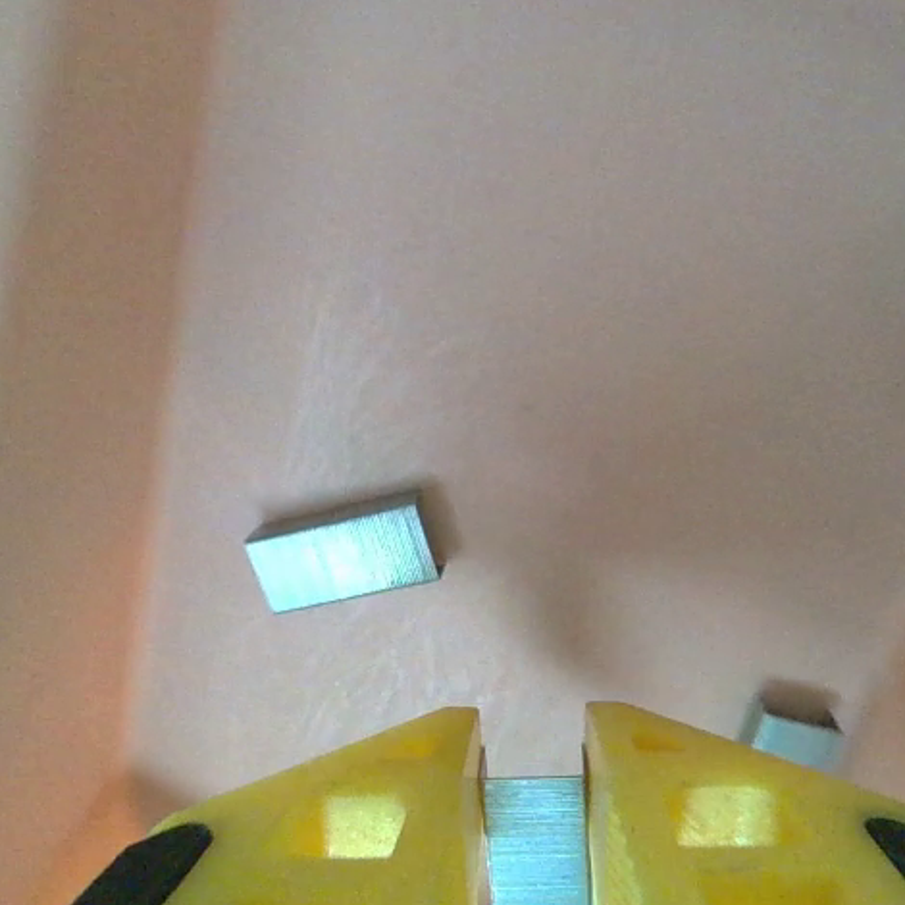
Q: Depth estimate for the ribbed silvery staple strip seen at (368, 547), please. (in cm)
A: About 11.2 centimetres.
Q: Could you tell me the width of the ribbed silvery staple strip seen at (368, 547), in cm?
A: I'd say 1.3 centimetres.
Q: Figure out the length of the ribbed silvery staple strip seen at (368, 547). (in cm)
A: About 2.7 centimetres, I think.
